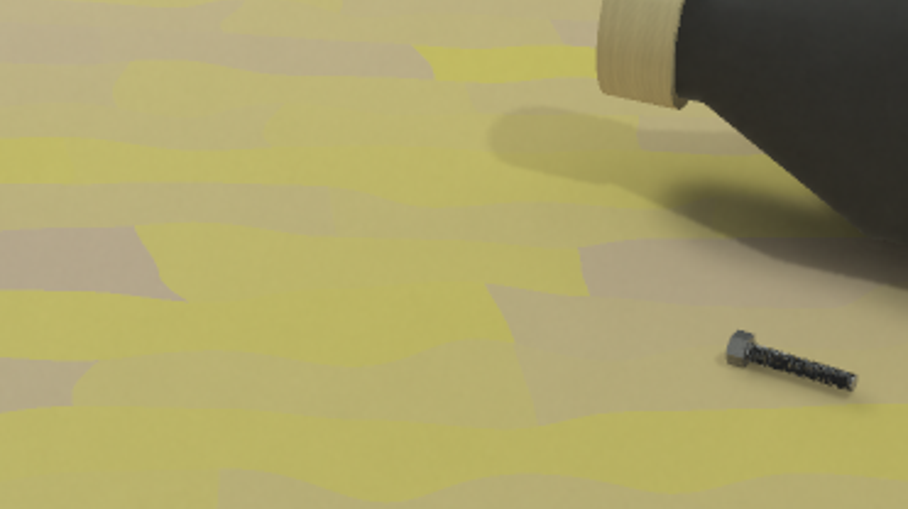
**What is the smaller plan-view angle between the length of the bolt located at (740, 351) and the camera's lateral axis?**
about 29°

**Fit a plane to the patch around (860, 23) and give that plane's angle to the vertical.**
about 26°

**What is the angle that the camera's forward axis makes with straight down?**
about 66°

